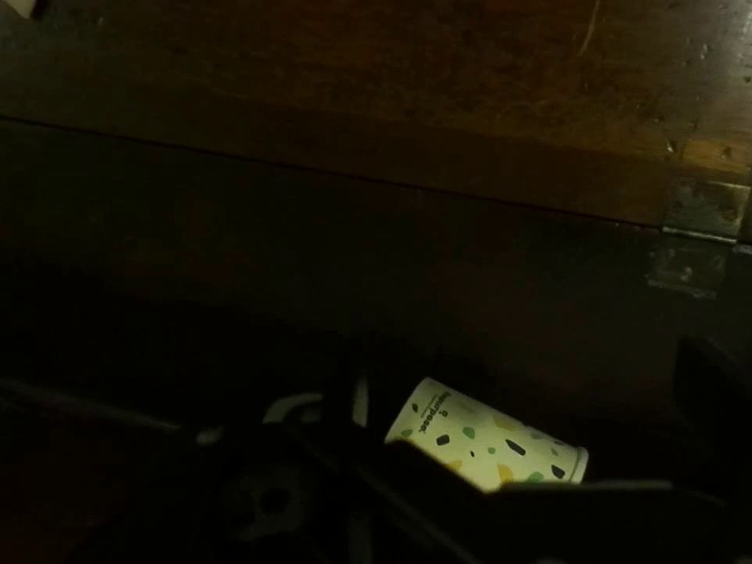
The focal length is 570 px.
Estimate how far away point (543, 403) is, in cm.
39.7
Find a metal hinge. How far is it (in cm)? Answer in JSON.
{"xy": [699, 232], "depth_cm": 34.0}
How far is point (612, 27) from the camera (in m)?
0.321
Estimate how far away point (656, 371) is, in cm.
37.1
